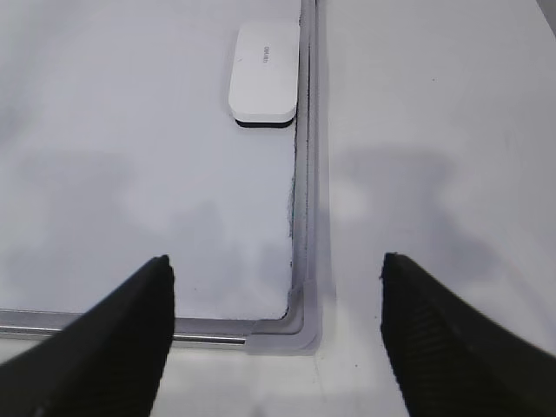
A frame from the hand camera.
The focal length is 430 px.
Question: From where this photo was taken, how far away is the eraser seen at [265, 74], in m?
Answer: 0.411m

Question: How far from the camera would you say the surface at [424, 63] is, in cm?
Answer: 44.3cm

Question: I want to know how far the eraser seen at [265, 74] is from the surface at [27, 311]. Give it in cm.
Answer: 27.9cm

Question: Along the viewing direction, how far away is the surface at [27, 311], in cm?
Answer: 30.3cm

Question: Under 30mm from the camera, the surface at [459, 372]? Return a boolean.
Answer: false

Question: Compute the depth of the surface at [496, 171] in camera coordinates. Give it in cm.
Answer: 36.8cm

